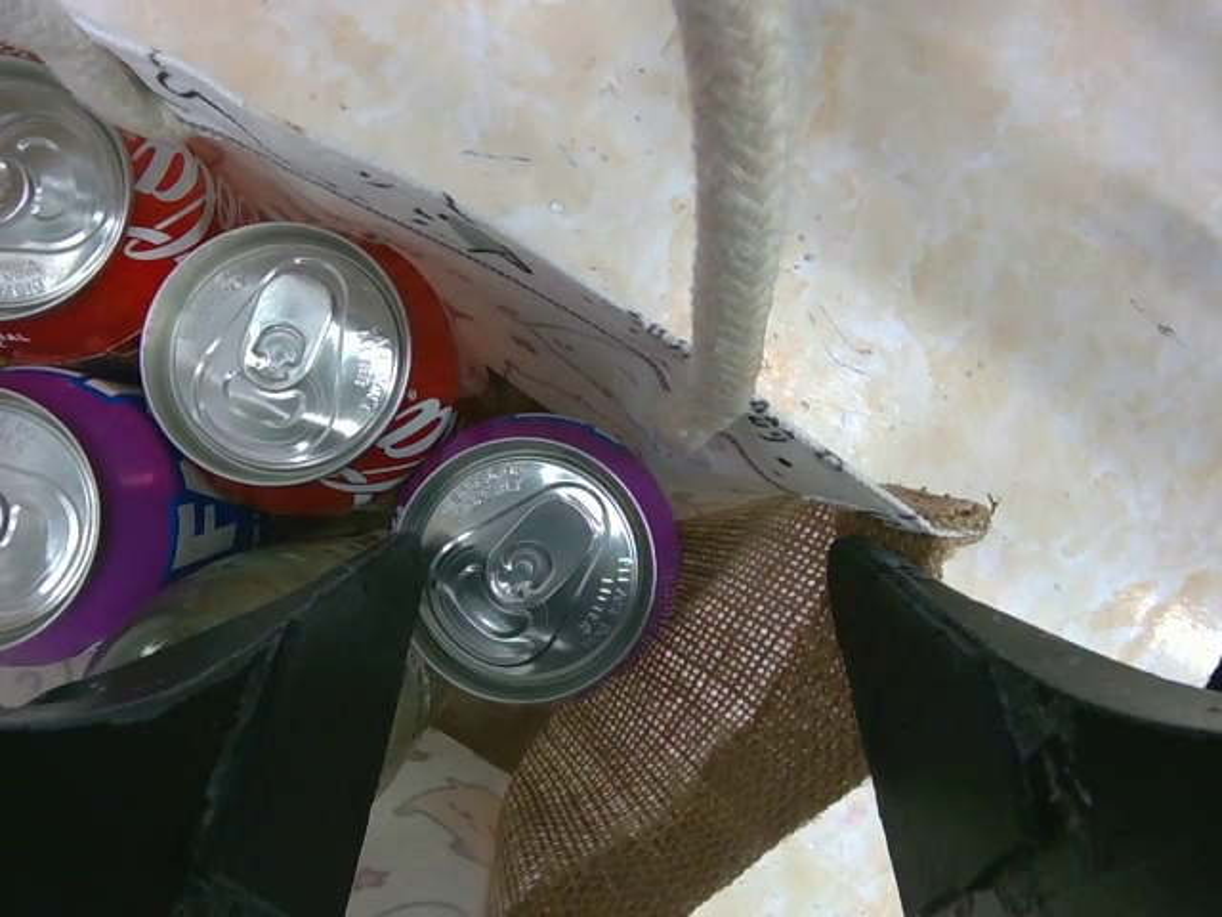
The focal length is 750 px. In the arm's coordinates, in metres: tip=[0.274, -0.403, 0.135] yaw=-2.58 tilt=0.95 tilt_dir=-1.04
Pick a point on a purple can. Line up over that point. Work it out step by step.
Purple can: at (541, 520)
Where the gripper would land: (625, 555)
Offset right in the picture ≈ -0.016 m
Offset up in the picture ≈ 0.008 m
Picture right, in the arm's axes = (cos(yaw), sin(yaw)) = (cos(-2.58), sin(-2.58)) = (-0.846, -0.533)
Picture up, in the arm's axes = (-sin(yaw), cos(yaw)) = (0.533, -0.846)
Move = offset right · picture right + offset up · picture up = -0.016 · (-0.846, -0.533) + 0.008 · (0.533, -0.846) = (0.018, 0.002) m
Target = tip + move = (0.274, -0.403) + (0.018, 0.002) = (0.292, -0.401) m
Length of the move = √(0.018² + 0.002²) = 0.018 m
Already lined up (within 0.02 m)? 0.018 < 0.02, so yes
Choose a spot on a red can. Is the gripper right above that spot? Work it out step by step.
Red can: at (298, 358)
Where the gripper would land: (625, 555)
Offset right in the picture ≈ -0.066 m
Offset up in the picture ≈ 0.040 m
Picture right, in the arm's axes = (cos(yaw), sin(yaw)) = (cos(-2.58), sin(-2.58)) = (-0.846, -0.533)
Picture up, in the arm's axes = (-sin(yaw), cos(yaw)) = (0.533, -0.846)
Move = offset right · picture right + offset up · picture up = -0.066 · (-0.846, -0.533) + 0.040 · (0.533, -0.846) = (0.077, 0.001) m
Target = tip + move = (0.274, -0.403) + (0.077, 0.001) = (0.351, -0.402) m
Length of the move = √(0.077² + 0.001²) = 0.077 m
Lined up (within 0.02 m)? 0.077 ≥ 0.02, so no
